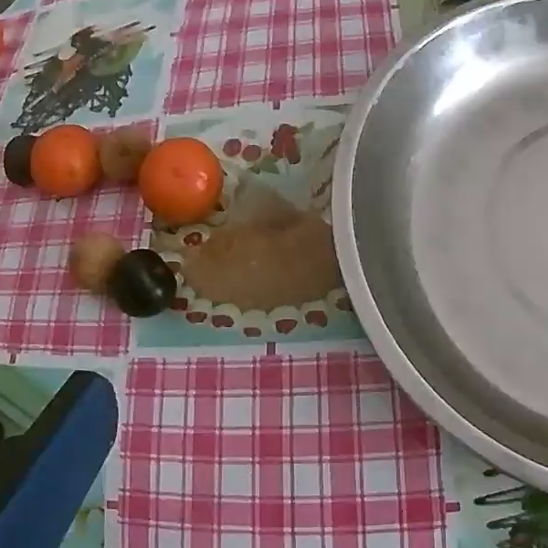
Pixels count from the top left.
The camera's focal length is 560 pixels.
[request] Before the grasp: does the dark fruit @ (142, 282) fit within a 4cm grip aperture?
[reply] yes
